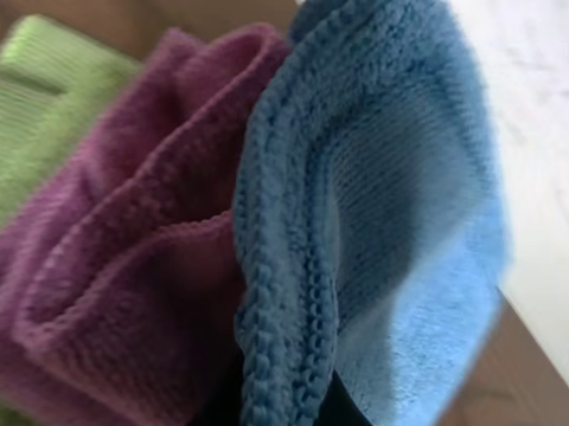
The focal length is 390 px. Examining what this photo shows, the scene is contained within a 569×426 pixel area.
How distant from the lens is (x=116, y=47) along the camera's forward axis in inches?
5.81

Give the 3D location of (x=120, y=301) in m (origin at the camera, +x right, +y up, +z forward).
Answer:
(-0.040, -0.022, 0.093)

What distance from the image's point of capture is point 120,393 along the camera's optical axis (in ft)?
0.296

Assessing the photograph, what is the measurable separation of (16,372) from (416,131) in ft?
0.436

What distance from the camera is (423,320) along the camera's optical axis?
0.145m

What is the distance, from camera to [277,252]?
7.3cm

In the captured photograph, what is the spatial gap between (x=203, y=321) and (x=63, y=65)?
105 mm

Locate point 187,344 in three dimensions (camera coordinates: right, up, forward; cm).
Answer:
(-2.4, -3.3, 9.6)

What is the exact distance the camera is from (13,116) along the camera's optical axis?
0.401ft

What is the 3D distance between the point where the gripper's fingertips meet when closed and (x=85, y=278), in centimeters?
5.1

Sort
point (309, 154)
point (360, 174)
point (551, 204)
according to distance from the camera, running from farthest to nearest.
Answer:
point (551, 204) > point (360, 174) > point (309, 154)

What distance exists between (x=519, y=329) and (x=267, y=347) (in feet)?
1.279

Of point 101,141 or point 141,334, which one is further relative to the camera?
point 101,141

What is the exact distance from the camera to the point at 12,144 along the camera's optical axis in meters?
0.122

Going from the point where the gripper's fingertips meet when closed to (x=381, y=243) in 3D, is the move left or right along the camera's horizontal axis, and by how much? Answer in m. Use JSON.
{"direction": "right", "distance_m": 0.034}

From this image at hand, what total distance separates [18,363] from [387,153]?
0.390 feet

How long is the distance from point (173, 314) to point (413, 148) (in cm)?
8.4

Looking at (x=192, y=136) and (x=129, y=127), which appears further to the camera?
(x=129, y=127)

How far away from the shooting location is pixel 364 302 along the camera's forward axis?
0.121 metres

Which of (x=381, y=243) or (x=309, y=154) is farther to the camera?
(x=381, y=243)

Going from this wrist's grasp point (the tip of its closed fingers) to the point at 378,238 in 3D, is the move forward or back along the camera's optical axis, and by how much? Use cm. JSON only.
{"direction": "forward", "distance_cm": 2.7}

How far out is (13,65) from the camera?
124mm

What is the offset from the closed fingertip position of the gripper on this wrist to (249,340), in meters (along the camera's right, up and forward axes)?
(-0.003, 0.012, -0.030)

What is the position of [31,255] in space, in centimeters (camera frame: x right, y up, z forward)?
(-7.3, -1.2, 10.9)

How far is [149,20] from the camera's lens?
0.157m

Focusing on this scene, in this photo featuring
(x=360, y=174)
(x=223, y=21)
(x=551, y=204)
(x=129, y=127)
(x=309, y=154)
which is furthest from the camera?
(x=551, y=204)

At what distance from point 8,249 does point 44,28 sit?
7.7 cm
